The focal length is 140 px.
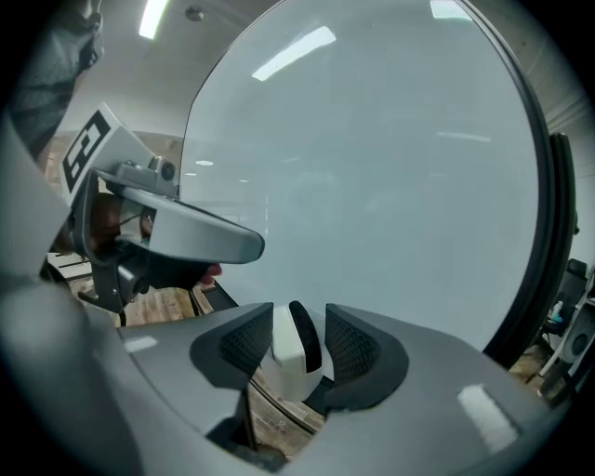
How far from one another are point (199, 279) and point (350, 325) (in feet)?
0.44

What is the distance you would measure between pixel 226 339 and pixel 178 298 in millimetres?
1877

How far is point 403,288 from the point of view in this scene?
0.256ft

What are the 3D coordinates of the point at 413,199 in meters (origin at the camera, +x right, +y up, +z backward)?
(0.071, 0.023, -0.071)

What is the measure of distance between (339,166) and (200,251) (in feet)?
0.37

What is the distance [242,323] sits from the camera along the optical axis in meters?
0.07

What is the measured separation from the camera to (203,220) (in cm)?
7.7

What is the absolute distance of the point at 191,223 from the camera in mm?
72

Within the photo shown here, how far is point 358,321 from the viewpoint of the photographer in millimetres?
66

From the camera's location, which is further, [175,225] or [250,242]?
[250,242]

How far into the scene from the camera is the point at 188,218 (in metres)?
0.07

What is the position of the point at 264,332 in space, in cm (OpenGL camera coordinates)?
(-2.3, -6.4, -8.3)

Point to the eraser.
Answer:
(293, 348)

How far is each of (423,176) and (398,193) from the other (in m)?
0.02

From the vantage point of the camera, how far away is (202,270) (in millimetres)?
115

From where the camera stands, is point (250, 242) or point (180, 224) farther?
point (250, 242)

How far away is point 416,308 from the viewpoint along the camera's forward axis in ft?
0.24
